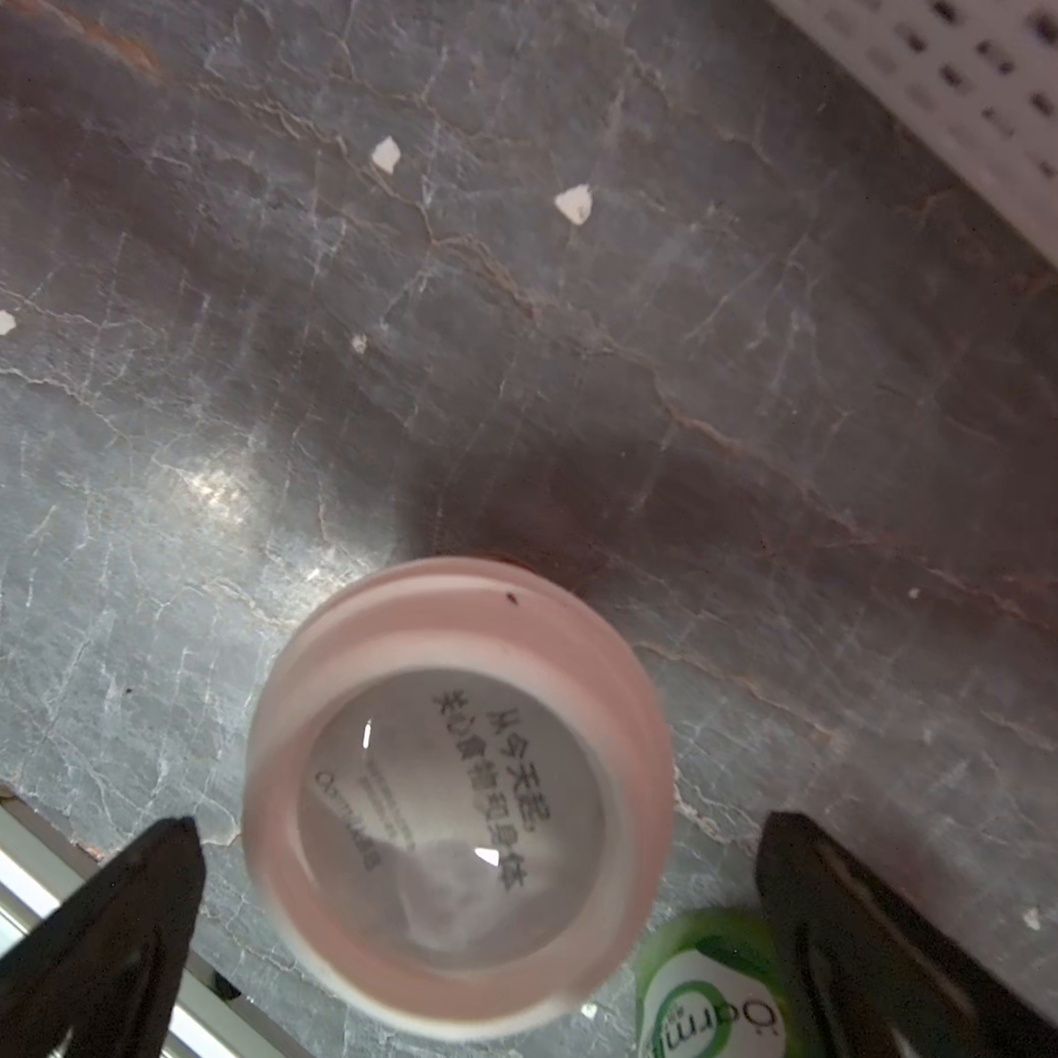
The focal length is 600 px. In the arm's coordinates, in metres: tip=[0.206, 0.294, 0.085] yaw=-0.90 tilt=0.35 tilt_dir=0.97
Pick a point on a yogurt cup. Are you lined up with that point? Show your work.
Yogurt cup: at (459, 796)
Spot straight below the gripper: (480, 818)
Gap right in the image ~ -0.004 m
Gap up in the image ~ 0.005 m
Image right, in the arm's axes = (cos(yaw), sin(yaw)) = (cos(-0.90), sin(-0.90)) = (0.622, -0.783)
Image up, in the arm's axes = (-sin(yaw), cos(yaw)) = (0.783, 0.622)
Move = gap right * image right + gap up * image up = -0.004 * (0.622, -0.783) + 0.005 * (0.783, 0.622) = (0.001, 0.006) m
New position = tip + move = (0.206, 0.294) + (0.001, 0.006) = (0.207, 0.300) m
Distance to move = sqrt(0.001**2 + 0.006**2) = 0.006 m
Lined up (within 0.02 m)? 0.006 < 0.02, so yes
